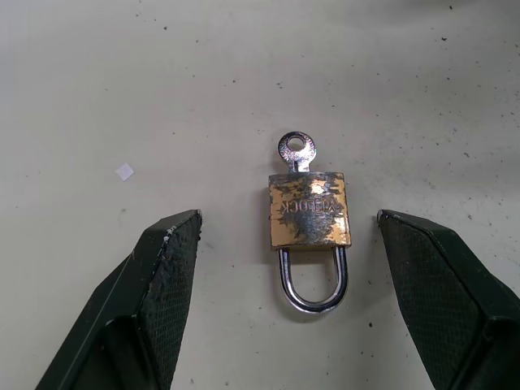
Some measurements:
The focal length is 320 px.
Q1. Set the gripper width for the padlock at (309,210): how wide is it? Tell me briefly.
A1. Width-wise, the padlock at (309,210) comes in at 0.022 m.

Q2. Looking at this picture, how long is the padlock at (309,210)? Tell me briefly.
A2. Physically, the padlock at (309,210) is about 0.057 m in length.

